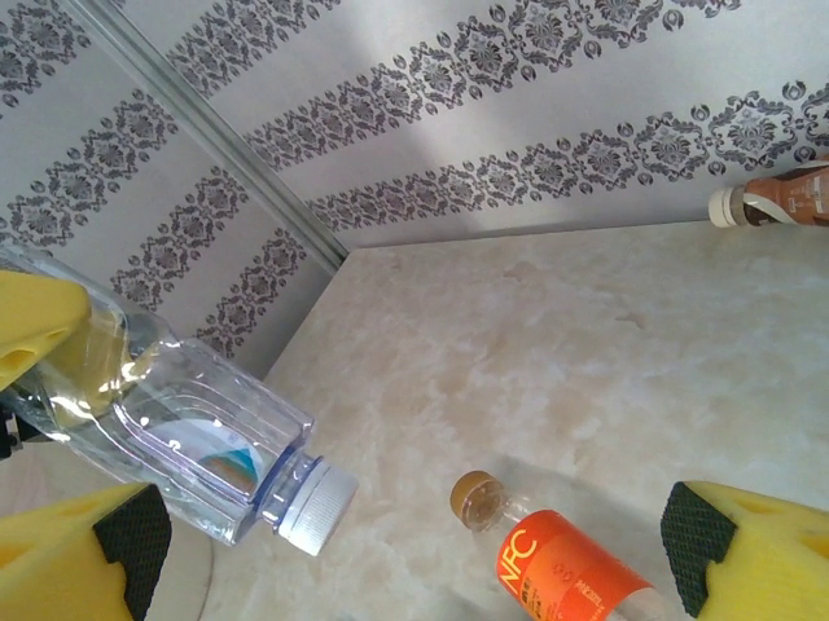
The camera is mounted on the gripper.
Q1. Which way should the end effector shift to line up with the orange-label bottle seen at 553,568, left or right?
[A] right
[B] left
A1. [A]

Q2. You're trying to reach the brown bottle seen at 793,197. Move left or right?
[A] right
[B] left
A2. [A]

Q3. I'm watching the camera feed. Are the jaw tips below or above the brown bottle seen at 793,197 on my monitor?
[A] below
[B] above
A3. [A]

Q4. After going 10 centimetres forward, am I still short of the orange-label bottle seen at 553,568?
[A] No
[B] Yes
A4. [B]

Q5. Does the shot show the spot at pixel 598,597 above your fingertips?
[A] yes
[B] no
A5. [B]

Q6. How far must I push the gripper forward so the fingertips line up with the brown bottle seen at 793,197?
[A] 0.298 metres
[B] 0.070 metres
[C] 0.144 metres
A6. [A]

